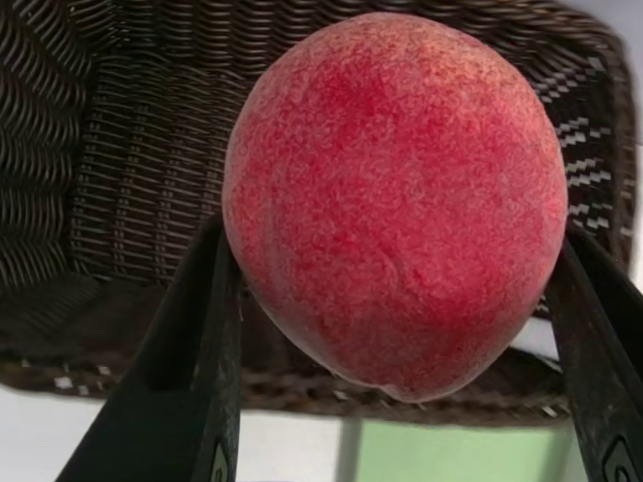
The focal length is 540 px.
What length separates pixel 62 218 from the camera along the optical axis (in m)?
0.272

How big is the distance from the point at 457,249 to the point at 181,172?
0.742 feet

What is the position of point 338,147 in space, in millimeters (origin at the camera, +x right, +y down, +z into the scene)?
(3, -16, 93)

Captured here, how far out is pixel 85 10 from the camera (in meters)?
0.261

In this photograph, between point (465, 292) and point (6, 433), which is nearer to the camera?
point (465, 292)

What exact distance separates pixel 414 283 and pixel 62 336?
15.3cm

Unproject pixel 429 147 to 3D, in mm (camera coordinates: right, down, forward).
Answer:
(19, -16, 92)

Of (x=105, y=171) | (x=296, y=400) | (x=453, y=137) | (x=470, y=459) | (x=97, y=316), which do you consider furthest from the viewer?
(x=470, y=459)

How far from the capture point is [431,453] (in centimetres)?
31.3

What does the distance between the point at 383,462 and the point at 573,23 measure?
0.823 ft

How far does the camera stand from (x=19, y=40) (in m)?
0.226

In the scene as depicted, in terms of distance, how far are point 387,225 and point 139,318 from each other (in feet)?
0.561

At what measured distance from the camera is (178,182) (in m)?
0.291

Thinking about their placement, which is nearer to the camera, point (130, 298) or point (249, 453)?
point (130, 298)

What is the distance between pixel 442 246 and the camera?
0.092 m

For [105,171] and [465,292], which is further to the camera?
[105,171]

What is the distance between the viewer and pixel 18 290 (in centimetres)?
22.7

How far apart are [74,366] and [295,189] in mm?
131

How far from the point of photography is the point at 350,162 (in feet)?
0.303

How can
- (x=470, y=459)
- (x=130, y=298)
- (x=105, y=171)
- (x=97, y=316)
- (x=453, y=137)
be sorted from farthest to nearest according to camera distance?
(x=470, y=459), (x=105, y=171), (x=130, y=298), (x=97, y=316), (x=453, y=137)

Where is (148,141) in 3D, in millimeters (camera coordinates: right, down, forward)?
(-91, -53, 291)

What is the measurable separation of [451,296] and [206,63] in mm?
251

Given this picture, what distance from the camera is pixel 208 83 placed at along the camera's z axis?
304 mm
